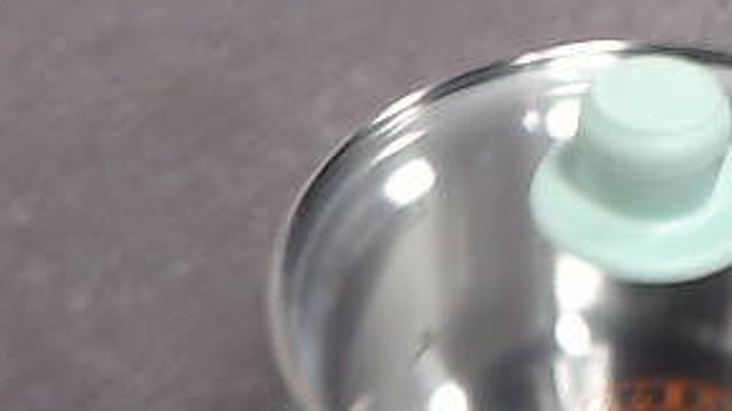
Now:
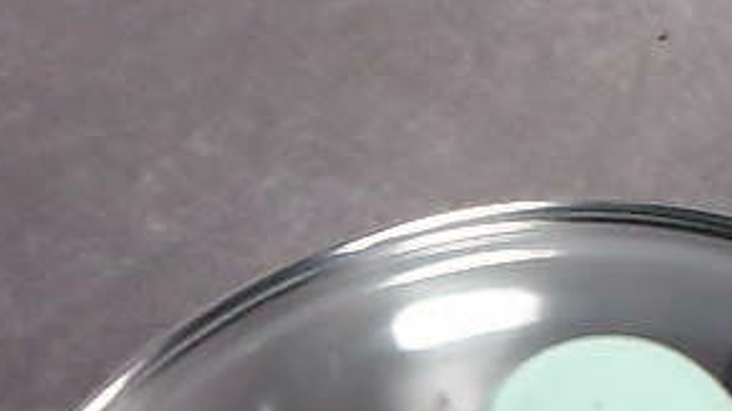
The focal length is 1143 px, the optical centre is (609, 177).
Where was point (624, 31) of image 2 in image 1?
out of view
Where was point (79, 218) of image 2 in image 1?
[272, 125]
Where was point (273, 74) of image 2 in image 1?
[412, 27]
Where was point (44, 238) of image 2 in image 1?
[247, 138]
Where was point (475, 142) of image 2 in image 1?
hidden
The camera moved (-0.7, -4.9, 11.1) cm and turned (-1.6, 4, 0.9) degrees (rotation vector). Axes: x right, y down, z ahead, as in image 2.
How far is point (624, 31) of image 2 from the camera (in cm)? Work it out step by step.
In image 1: out of view, so can't triangulate
Estimated depth: about 49.4 cm
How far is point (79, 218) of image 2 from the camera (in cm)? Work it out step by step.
In image 1: (272, 125)
Lens distortion: small
With the camera's turn undone = (272, 125) rotated by (1.6, -4, -0.9) degrees = (182, 97)
Shift in y = 97 - 218 = -121 px
Pixels from centre = 97 - 177 = -80 px
Depth = (focal length * move down - pixels from centre * move ahead) / shift = (1143 * (-4.9) - (-80) * 11.1) / (-121) = (-5600.7 - (-888)) / (-121) = -4712.7 / (-121) = 38.9 cm
